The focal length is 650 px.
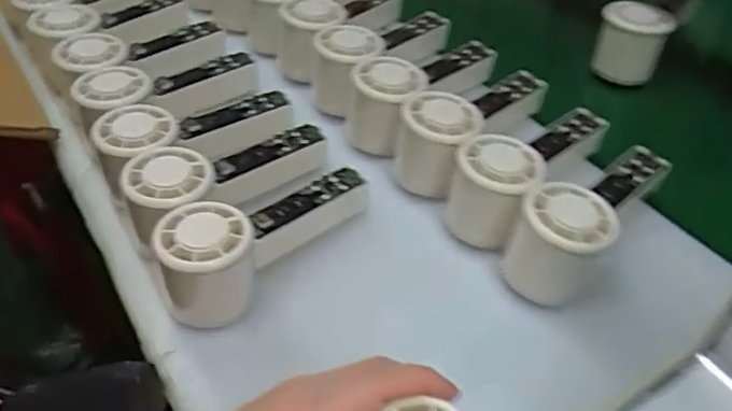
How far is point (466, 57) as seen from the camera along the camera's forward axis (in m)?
0.57

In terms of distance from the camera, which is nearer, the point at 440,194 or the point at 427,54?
the point at 440,194

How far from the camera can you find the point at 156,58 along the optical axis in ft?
1.85

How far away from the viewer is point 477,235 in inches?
16.96

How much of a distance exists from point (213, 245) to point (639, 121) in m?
0.77

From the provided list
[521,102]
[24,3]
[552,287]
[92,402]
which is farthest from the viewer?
[24,3]

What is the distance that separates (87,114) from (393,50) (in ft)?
0.82

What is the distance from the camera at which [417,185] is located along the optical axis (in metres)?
0.47

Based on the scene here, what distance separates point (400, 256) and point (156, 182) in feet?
0.55

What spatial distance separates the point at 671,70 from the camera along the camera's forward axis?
2.915 ft

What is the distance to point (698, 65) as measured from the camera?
0.88 meters

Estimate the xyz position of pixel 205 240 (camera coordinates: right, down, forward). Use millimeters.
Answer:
(-92, 20, 370)

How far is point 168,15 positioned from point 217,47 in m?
0.07

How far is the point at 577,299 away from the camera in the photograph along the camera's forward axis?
15.72 inches

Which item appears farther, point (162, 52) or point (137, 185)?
point (162, 52)

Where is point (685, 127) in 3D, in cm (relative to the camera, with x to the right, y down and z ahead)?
(45.9, -11.2, 93.0)

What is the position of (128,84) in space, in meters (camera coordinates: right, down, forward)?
(-0.176, -0.090, 0.480)

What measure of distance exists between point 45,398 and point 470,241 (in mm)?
266

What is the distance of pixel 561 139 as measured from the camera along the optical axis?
1.546 ft

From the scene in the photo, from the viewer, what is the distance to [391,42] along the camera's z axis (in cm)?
56.3

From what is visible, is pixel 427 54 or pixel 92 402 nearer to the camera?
pixel 92 402

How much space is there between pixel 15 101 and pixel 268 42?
0.838 ft

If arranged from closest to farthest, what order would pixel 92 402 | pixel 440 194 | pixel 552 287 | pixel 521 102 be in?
pixel 92 402 → pixel 552 287 → pixel 440 194 → pixel 521 102
